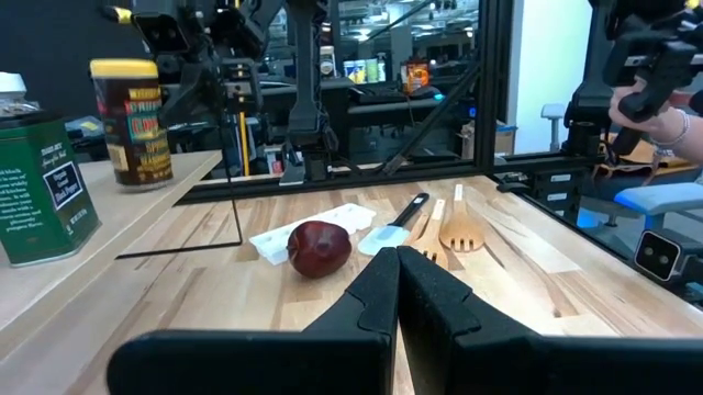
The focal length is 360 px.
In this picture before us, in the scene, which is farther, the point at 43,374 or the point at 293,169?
the point at 293,169

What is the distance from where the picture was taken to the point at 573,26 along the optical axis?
235.9 cm

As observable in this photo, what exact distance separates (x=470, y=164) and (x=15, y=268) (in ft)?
2.476

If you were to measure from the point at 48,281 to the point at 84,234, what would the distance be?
0.146ft

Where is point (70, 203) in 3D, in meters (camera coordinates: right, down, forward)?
(-0.193, 0.001, 0.240)

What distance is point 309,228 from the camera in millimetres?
438

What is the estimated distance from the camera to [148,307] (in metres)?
0.433

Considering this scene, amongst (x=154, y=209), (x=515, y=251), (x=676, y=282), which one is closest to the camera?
(x=154, y=209)

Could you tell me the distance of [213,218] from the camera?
67.4cm

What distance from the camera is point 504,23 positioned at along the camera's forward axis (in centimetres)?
66.1

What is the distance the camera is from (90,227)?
0.867 feet

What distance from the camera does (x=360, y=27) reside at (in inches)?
120.98

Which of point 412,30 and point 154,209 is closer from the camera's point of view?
point 154,209

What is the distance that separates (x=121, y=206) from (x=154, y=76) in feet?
0.416

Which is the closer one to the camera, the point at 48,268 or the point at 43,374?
the point at 48,268

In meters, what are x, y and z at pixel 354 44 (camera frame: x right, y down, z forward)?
(-0.003, -1.366, 3.081)

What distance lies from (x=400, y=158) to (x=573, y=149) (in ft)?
1.328

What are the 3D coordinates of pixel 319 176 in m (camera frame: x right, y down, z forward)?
(-0.077, -0.055, 0.777)

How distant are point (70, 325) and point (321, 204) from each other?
1.355 ft

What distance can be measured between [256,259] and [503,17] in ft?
2.020

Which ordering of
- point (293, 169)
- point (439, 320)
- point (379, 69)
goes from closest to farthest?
point (439, 320) → point (293, 169) → point (379, 69)

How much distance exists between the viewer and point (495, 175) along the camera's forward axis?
769 millimetres

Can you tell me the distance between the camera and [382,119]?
1.329 metres
